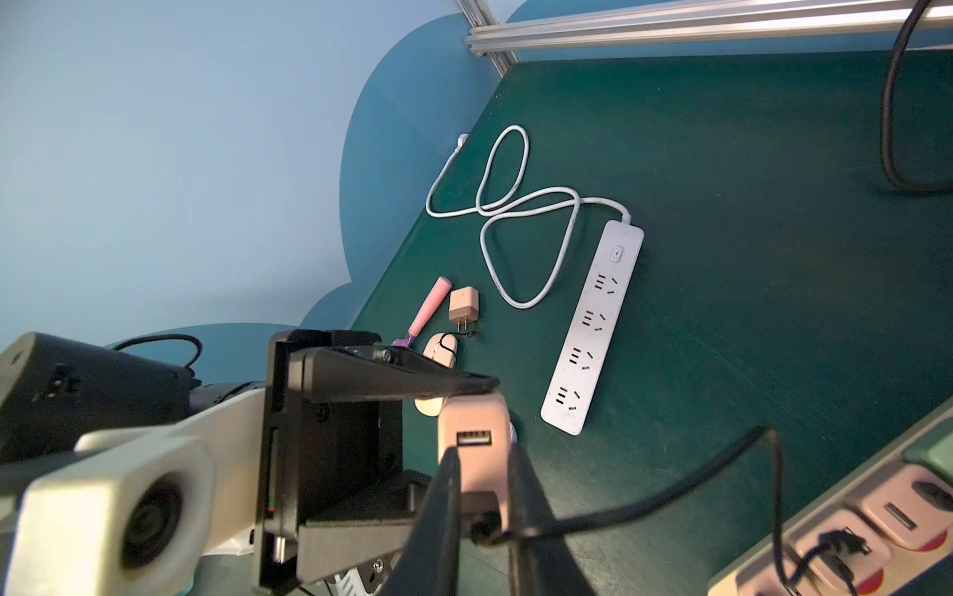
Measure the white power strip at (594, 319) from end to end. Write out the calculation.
Real span ≈ 23.2 cm
Edges: (558, 428), (626, 224)
Span in the image = √((626 - 558)² + (428 - 224)²) = 215 px
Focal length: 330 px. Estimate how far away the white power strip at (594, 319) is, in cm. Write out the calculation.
Depth = focal length × real span / span in the image = 330 × 23.2 / 215 = 35.6 cm
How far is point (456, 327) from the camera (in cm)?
52.6
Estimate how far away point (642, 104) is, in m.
0.492
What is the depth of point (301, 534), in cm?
13.5
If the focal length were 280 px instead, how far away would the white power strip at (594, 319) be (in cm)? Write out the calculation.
Depth = focal length × real span / span in the image = 280 × 23.2 / 215 = 30.2 cm
